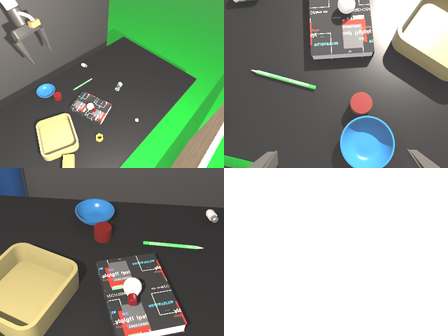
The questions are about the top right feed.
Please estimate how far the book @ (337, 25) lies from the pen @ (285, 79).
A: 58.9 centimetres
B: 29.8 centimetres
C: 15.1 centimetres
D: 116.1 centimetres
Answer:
C
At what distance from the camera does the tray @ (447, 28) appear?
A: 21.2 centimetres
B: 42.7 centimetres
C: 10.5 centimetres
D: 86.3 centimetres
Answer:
B
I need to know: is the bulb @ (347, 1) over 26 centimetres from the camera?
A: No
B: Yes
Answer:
B
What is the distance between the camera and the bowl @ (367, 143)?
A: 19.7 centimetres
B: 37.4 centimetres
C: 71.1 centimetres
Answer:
B
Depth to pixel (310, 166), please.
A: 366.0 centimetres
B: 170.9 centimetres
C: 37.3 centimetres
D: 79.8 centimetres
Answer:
C
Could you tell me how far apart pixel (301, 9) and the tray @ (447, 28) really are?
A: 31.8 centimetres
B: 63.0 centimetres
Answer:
A
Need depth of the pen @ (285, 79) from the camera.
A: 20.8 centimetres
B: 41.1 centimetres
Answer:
B
